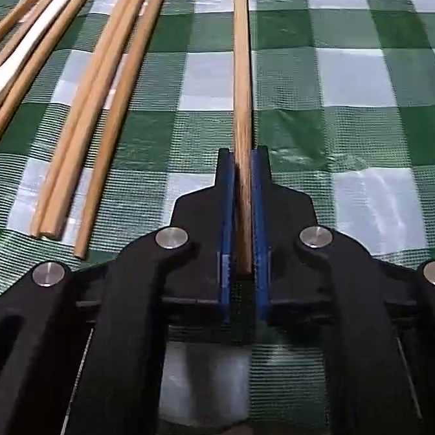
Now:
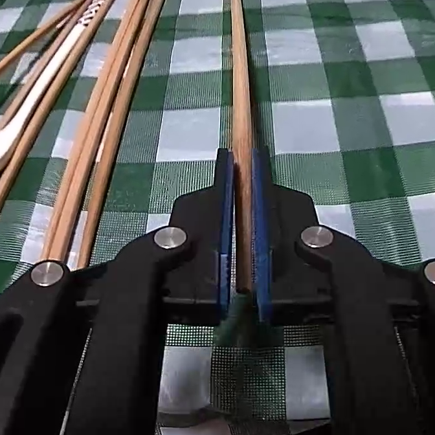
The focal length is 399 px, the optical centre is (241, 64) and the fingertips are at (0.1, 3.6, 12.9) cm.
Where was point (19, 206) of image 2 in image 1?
[9, 161]
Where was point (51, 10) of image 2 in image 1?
out of view
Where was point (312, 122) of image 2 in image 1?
[363, 72]
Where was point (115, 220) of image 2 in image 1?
[126, 180]
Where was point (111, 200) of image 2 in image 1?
[121, 155]
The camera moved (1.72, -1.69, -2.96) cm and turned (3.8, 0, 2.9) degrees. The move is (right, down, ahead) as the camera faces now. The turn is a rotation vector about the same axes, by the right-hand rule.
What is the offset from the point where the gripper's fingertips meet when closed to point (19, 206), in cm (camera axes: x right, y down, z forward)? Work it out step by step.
Match in image 1: (9, 161)
Lens distortion: too large to triangulate
Depth by eye ≈ 16.4 cm
Right of the camera ≈ -10.9 cm
Down from the camera ≈ 7.0 cm
From the fingertips = (right, down, depth) - fingertips = (-10.9, 7.0, 16.4) - (0.1, 3.6, 12.9) = (-11.0, 3.4, 3.5) cm
Between the fingers? no
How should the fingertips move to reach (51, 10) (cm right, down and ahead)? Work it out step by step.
Match in image 1: out of view, so can't triangulate
Depth by eye ≈ 29.2 cm
Right of the camera ≈ -15.3 cm
Down from the camera ≈ -4.3 cm
From the fingertips = (right, down, depth) - fingertips = (-15.3, -4.3, 29.2) - (0.1, 3.6, 12.9) = (-15.4, -7.9, 16.3) cm
Between the fingers? no
